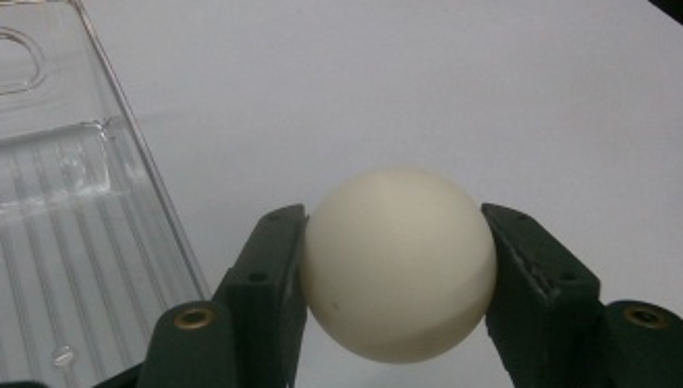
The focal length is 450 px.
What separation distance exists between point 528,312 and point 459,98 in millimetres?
284

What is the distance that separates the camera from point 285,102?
0.290 meters

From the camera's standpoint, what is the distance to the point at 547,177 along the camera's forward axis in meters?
0.299

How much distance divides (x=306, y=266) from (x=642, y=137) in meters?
0.363

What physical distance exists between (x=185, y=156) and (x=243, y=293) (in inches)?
7.89

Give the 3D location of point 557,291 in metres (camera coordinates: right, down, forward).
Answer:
(0.029, 0.013, 0.060)

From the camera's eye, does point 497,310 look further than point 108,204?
No

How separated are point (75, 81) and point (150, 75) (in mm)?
41

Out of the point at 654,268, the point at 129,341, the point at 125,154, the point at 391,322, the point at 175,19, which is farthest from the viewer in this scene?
the point at 175,19

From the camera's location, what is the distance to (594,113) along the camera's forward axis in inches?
13.94

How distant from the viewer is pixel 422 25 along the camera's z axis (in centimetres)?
37.6

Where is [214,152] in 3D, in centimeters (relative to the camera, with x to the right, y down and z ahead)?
(-7.1, -2.3, 25.6)

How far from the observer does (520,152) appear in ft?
1.012

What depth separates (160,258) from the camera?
0.211 m

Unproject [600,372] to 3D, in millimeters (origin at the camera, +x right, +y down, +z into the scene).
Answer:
(35, 24, 59)

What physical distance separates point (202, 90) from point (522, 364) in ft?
0.849

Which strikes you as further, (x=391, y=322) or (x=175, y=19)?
(x=175, y=19)

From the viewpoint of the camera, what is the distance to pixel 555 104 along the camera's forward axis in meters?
0.350

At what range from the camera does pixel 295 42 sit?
1.078 feet

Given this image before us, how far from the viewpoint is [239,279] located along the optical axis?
0.220 feet

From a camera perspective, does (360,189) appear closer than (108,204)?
Yes

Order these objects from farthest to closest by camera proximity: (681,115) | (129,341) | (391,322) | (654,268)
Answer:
1. (681,115)
2. (654,268)
3. (129,341)
4. (391,322)
